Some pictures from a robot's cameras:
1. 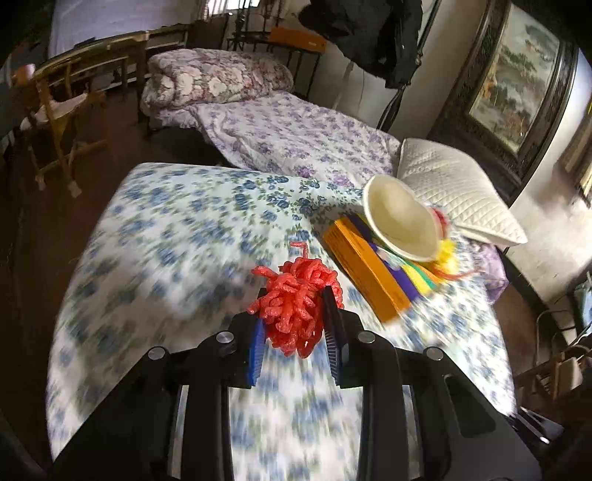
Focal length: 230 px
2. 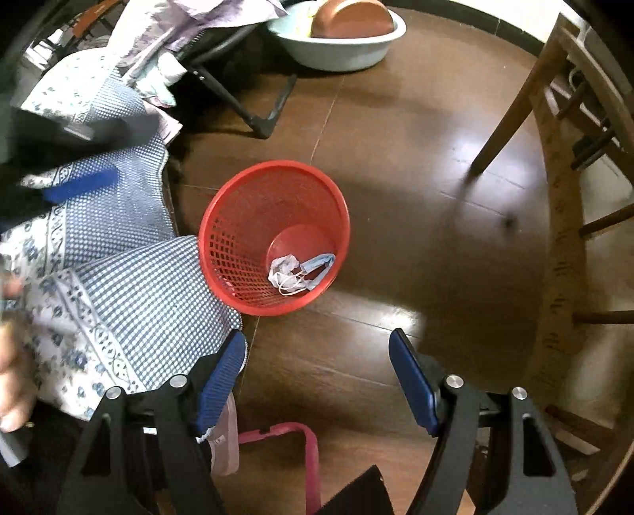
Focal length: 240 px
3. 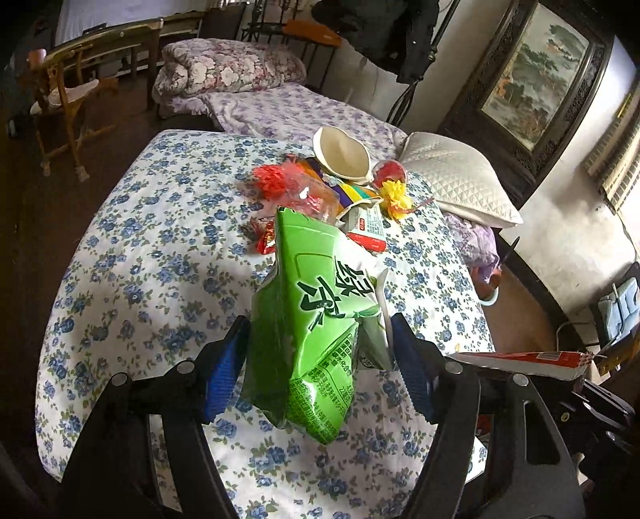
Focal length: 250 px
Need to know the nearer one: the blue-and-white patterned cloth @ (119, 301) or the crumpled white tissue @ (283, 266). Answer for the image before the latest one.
Should be the blue-and-white patterned cloth.
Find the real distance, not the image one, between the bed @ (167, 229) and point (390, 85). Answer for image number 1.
About 111.3 cm, straight-line.
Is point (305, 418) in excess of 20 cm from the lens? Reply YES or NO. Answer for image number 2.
YES
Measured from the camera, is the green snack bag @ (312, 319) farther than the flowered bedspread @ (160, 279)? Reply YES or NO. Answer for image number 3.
NO
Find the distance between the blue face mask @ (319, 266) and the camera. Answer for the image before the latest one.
About 43.4 cm from the camera.
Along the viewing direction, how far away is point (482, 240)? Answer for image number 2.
Roughly 41.7 cm from the viewpoint.
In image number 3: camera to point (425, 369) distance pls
About 7.4 cm.
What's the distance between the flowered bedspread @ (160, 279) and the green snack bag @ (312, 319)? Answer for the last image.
Approximately 17.4 cm.
